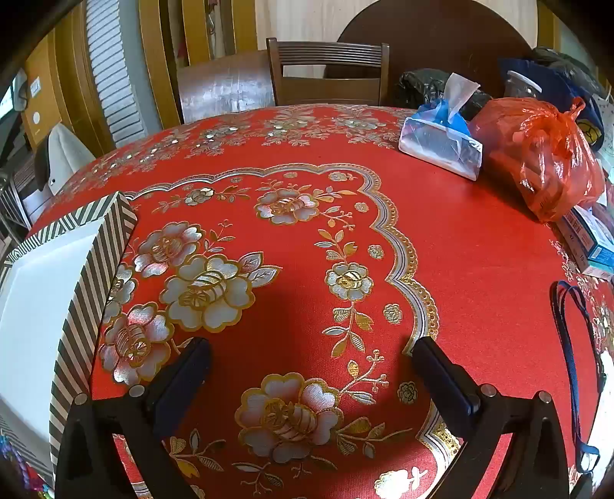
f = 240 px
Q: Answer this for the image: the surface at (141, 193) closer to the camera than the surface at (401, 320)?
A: No.
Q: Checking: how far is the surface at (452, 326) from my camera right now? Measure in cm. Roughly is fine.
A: Around 12 cm.
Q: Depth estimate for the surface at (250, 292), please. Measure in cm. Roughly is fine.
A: Around 14 cm.
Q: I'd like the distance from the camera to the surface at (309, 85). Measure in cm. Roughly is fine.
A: Around 56 cm.
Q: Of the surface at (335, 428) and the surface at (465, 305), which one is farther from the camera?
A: The surface at (465, 305).
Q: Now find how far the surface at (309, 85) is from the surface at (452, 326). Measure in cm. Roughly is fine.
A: Around 75 cm.
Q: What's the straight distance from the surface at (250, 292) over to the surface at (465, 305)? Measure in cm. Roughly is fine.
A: Around 13 cm.
